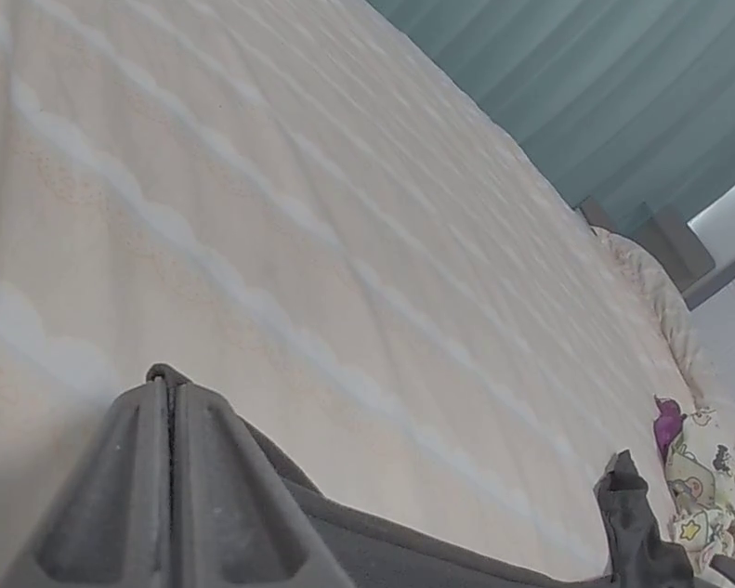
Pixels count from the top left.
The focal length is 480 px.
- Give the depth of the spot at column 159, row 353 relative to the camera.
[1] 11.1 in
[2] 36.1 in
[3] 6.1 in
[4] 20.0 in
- [3]
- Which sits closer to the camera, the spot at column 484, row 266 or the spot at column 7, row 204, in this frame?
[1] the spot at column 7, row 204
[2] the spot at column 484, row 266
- [1]
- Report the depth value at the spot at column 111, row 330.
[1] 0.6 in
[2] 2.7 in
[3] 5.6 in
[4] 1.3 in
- [3]
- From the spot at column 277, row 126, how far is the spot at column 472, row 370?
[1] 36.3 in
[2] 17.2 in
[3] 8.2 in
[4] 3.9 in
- [3]
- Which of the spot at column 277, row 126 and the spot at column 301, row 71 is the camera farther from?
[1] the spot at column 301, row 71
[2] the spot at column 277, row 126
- [1]
